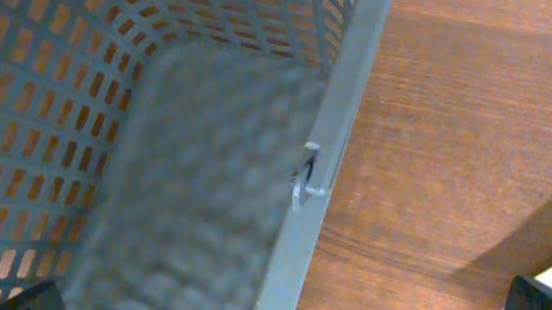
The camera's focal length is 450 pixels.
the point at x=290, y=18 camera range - 38.7 centimetres
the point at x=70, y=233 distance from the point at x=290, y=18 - 32.1 centimetres
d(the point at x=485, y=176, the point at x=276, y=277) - 32.2 centimetres
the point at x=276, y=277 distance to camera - 19.5 centimetres
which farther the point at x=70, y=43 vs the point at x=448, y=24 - the point at x=448, y=24
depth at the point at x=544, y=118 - 43.6 centimetres
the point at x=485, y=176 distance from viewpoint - 43.9 centimetres
